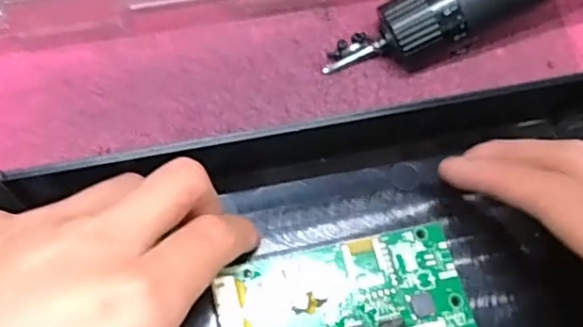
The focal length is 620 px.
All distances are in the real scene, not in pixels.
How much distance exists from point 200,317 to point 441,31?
15.9 cm

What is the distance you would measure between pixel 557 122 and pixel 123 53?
198 mm

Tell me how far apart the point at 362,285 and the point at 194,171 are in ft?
0.272

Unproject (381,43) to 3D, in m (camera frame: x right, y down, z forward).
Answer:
(0.042, -0.056, 0.292)

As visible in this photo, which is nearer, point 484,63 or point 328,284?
point 328,284

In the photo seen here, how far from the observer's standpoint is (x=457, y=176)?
244 mm

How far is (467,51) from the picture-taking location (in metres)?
0.303

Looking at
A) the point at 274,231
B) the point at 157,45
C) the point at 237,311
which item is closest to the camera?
the point at 237,311

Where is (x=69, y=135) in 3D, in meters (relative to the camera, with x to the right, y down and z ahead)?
(-0.097, -0.012, 0.267)

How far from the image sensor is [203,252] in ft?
0.637

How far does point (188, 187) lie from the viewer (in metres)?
0.208

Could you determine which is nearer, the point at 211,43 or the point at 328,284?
the point at 328,284

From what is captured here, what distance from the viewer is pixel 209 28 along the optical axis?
0.293m

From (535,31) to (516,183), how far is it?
0.114 m

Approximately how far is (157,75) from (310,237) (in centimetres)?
10.2

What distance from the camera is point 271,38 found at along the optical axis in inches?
11.58

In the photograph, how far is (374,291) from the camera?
0.813ft

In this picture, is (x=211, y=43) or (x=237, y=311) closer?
(x=237, y=311)

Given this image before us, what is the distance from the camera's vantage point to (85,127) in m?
0.269

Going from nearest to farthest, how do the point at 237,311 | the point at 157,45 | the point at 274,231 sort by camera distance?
the point at 237,311
the point at 274,231
the point at 157,45

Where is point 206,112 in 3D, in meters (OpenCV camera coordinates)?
(-0.039, -0.023, 0.279)

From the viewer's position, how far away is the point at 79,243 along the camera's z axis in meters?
0.173

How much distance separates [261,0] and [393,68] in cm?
7.2
